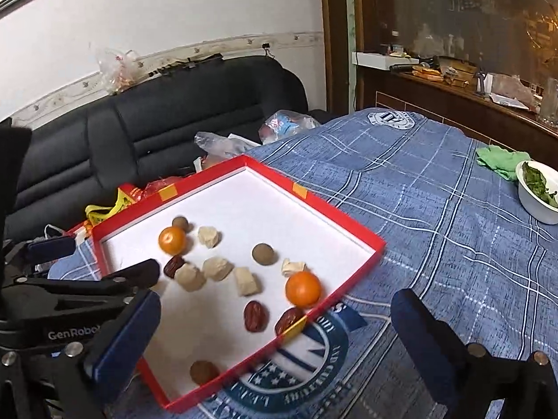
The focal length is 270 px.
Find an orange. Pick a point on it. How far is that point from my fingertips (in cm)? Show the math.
Where the fingertips would meet: at (276, 289), depth ≈ 12.9 cm
Orange: at (303, 289), depth ≈ 22.4 cm
Ahead = object depth - fingertip depth = 22.4 - 12.9 = 9.5 cm
Right of the fingertips ≈ 2.4 cm
Down from the fingertips ≈ 2.7 cm
Distance = sqrt(ahead^2 + right^2 + down^2) = sqrt(9.5^2 + 2.4^2 + 2.7^2) = 10.2 cm
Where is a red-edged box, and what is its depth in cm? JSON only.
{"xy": [239, 197], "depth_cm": 37.1}
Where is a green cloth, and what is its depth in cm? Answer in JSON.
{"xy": [493, 157], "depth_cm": 42.1}
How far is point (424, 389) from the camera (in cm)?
15.9
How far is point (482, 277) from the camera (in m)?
0.23
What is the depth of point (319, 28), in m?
1.34
